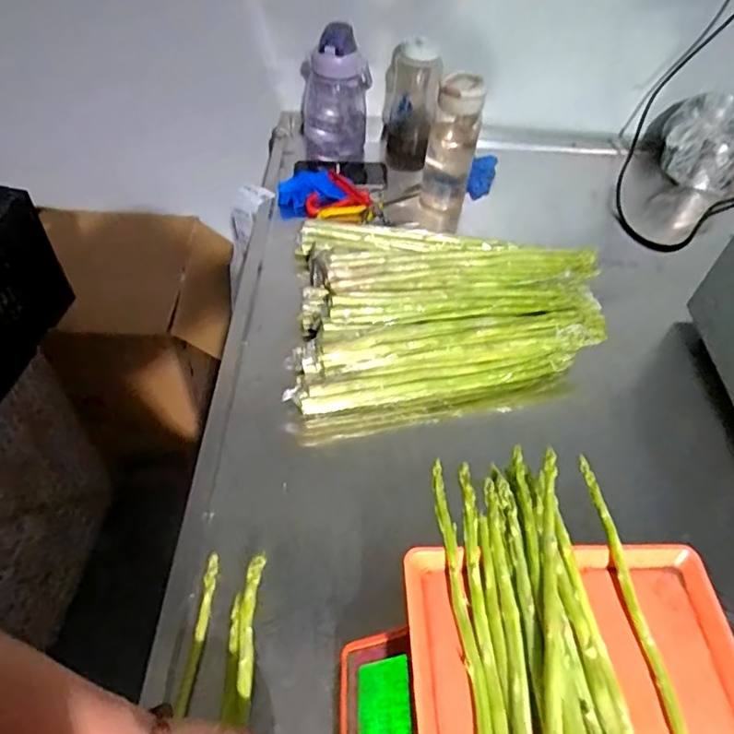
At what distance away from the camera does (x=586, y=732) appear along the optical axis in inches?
13.89

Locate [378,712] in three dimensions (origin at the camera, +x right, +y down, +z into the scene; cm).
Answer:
(0.9, 26.1, 42.8)

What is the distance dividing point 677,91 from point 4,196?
1.15 metres

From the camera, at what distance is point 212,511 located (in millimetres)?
576

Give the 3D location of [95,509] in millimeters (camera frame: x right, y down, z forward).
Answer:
(-619, 325, 1293)

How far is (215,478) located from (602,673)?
396mm

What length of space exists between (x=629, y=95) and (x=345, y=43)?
1.833 feet

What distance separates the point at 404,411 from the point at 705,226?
0.77m

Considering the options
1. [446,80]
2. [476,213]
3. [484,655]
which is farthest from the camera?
[476,213]

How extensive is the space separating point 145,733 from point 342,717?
6.18 inches

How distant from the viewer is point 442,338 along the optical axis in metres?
0.65

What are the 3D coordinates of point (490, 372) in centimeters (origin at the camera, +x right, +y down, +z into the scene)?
(14.9, 0.6, 68.6)

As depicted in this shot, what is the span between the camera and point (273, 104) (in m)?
1.13

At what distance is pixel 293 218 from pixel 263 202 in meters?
0.06

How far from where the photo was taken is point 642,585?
17.58 inches

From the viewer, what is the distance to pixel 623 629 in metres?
0.42

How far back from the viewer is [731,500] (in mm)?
653

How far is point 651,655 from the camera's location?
0.40 meters

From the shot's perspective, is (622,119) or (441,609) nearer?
(441,609)

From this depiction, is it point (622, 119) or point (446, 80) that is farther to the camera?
point (622, 119)

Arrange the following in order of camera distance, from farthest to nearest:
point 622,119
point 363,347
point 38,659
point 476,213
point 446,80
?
point 476,213
point 622,119
point 446,80
point 363,347
point 38,659

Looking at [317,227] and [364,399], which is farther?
[317,227]

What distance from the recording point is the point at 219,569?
544 millimetres
